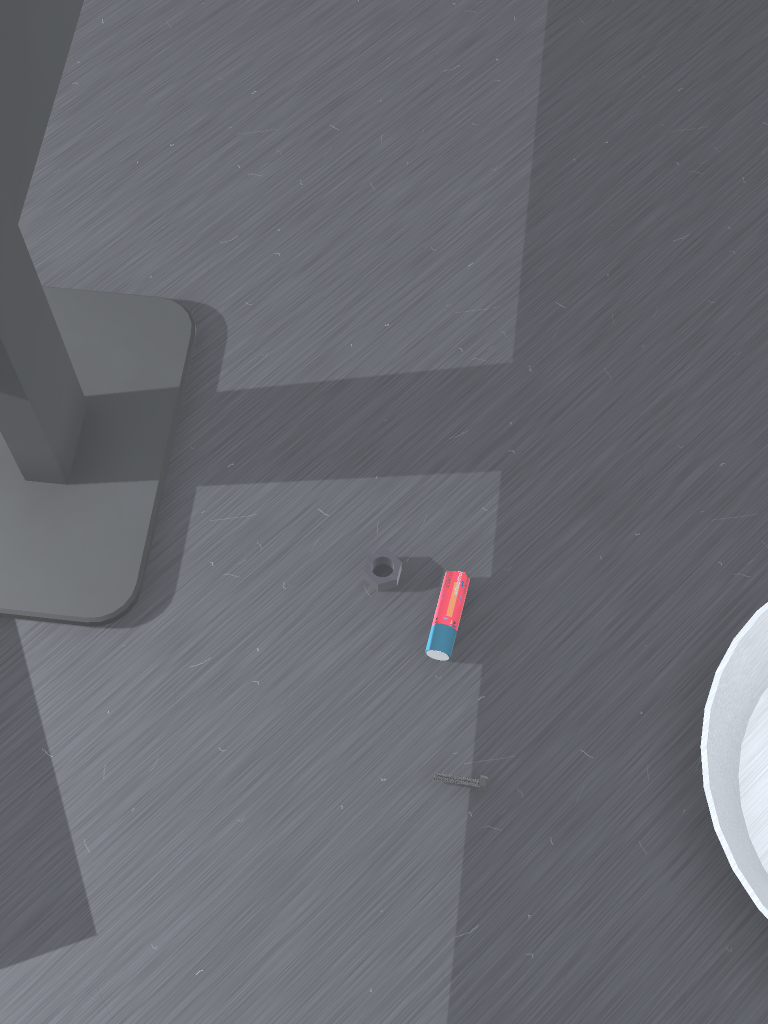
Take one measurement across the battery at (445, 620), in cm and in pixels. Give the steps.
Real size ≈ 5.2 cm
Edges: (436, 659), (458, 570)
Size in the image = sqrt((458 - 436)^2 + (659 - 570)^2) = 92 px
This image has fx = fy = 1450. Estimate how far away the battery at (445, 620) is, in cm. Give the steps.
Depth = focal length * real size / size in the image = 1450 * 5.2 / 92 = 82.0 cm
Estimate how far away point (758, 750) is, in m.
0.768
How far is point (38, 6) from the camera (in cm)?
78.7
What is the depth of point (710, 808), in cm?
71.3
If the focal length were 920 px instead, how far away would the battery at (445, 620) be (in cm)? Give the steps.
Depth = focal length * real size / size in the image = 920 * 5.2 / 92 = 52.0 cm
